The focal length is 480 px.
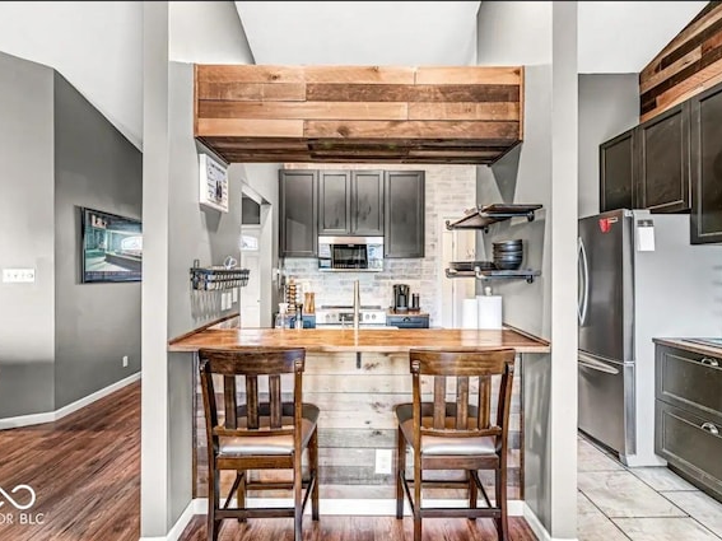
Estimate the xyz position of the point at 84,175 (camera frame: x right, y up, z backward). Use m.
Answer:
(-2.61, 0.90, -4.55)

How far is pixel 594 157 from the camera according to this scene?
4066mm

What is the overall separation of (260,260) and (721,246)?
13.3 feet

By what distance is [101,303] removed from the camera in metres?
4.88

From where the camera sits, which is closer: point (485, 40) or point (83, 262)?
point (485, 40)

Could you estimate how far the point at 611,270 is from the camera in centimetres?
329

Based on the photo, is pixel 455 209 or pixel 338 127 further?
pixel 455 209

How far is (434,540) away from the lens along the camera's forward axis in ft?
7.58

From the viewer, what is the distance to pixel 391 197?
18.5ft

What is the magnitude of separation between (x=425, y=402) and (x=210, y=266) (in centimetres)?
151

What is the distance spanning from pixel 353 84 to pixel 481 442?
5.84ft

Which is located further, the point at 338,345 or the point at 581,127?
the point at 581,127

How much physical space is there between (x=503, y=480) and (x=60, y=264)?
3941mm

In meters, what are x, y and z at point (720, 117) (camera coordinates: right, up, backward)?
(2.11, 0.90, -2.85)

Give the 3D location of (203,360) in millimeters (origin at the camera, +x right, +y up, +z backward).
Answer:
(-643, -368, -1961)

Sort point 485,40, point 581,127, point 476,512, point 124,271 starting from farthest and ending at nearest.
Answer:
point 124,271
point 581,127
point 485,40
point 476,512

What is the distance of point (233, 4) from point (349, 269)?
12.4 ft

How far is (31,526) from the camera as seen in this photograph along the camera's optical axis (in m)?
2.43

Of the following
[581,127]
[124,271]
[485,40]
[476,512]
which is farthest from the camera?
[124,271]

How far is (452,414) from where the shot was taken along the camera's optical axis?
2277mm

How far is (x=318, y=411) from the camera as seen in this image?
240 cm

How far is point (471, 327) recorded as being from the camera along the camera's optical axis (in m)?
2.84

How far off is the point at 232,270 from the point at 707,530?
2911mm
